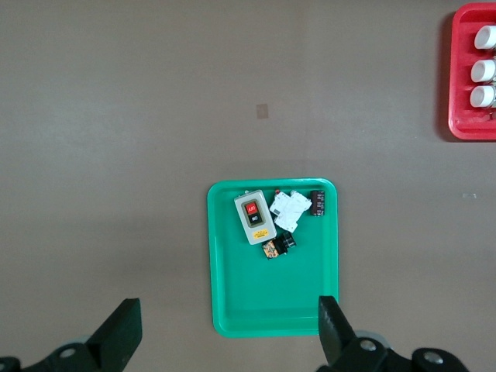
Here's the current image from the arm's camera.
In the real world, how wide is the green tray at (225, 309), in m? ~0.268 m
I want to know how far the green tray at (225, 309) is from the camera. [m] ~0.648 m
